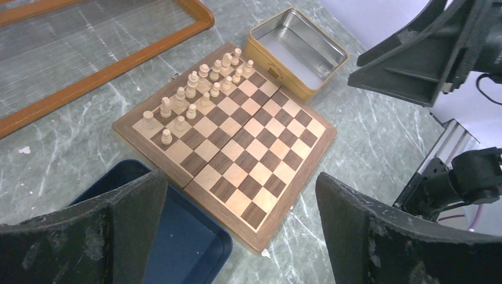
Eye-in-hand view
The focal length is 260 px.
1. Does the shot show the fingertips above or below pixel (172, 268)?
Above
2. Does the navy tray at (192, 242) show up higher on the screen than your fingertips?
No
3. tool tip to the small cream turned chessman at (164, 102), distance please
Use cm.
26.8 centimetres
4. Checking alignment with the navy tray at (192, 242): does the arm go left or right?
Left
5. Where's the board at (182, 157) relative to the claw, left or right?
Left
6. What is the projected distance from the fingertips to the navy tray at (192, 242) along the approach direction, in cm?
3.7 centimetres
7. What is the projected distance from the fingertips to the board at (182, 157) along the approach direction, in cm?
14.6 centimetres
